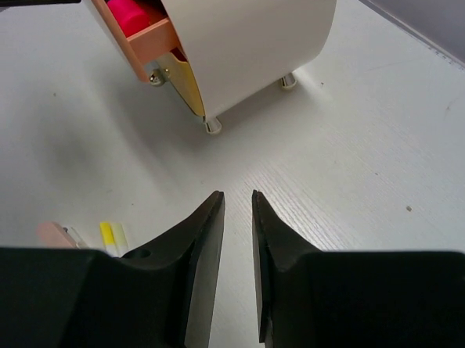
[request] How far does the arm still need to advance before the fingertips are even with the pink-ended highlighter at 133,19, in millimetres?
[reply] 143
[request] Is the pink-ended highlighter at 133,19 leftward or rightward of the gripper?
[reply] left
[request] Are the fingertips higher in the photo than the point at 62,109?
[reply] no
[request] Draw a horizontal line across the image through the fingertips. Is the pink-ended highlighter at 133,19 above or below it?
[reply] above
